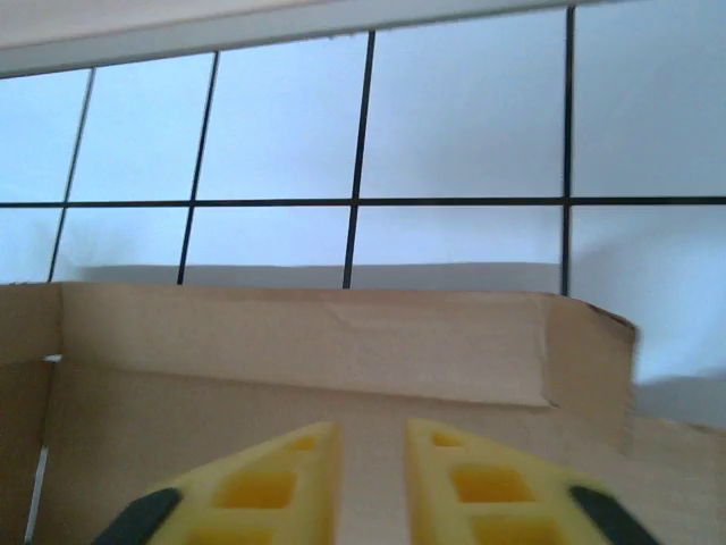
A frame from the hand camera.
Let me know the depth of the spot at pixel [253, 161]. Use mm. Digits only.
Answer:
252
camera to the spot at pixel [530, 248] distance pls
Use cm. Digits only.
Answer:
20.0
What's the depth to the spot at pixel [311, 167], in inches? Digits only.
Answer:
9.5
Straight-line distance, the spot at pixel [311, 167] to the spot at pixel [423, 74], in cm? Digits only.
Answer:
7.5
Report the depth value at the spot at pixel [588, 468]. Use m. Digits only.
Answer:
0.179
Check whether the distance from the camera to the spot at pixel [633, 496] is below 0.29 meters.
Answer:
Yes
